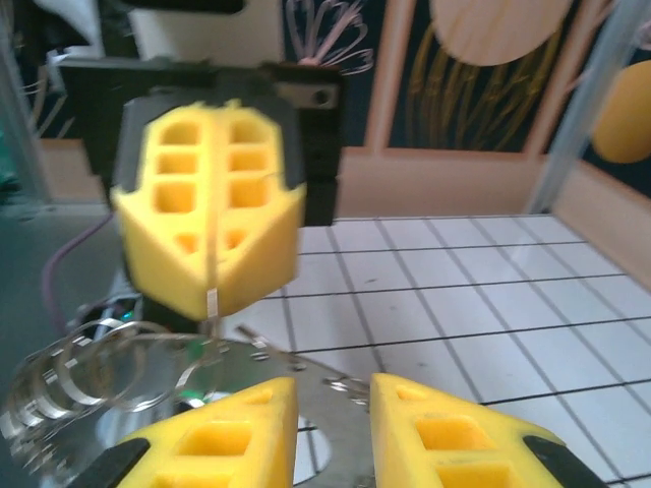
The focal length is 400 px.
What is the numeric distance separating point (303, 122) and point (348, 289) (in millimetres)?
442

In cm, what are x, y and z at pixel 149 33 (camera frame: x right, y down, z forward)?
(-6.3, -7.8, 14.3)

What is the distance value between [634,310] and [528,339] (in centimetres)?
21.6

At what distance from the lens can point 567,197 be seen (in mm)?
869

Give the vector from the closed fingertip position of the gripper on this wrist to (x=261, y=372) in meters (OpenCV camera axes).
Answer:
(-0.019, -0.001, 0.016)

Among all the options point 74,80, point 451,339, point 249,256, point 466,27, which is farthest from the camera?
point 466,27

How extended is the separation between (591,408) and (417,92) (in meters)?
0.558

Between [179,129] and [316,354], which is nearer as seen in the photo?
[179,129]

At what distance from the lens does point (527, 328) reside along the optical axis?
1.834ft

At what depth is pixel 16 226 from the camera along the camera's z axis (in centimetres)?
63.6

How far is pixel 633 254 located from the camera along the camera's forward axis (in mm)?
726

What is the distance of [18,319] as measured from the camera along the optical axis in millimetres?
482

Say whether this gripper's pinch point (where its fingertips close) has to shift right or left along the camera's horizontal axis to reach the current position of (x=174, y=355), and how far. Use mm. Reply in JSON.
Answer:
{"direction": "left", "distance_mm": 41}

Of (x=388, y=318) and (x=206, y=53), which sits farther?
(x=388, y=318)

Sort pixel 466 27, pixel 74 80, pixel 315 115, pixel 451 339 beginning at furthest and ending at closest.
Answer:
pixel 466 27 > pixel 451 339 > pixel 315 115 > pixel 74 80

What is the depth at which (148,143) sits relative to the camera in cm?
11.5

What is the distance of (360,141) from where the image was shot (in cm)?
75.9

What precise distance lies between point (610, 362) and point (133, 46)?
2.054 feet

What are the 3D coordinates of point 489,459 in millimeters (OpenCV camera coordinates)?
(24, 31, 58)

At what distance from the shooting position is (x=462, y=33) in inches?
26.96

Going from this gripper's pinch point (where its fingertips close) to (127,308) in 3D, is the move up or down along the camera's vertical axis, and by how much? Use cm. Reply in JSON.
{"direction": "down", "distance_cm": 4.3}

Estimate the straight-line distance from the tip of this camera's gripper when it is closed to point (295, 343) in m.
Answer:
0.415

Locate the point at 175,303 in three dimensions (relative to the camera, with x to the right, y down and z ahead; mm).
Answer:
(-40, 15, 108)

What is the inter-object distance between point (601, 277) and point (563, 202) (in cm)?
25.1

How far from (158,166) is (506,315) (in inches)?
22.51

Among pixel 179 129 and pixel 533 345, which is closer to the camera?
pixel 179 129

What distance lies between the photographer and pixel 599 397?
18.67 inches
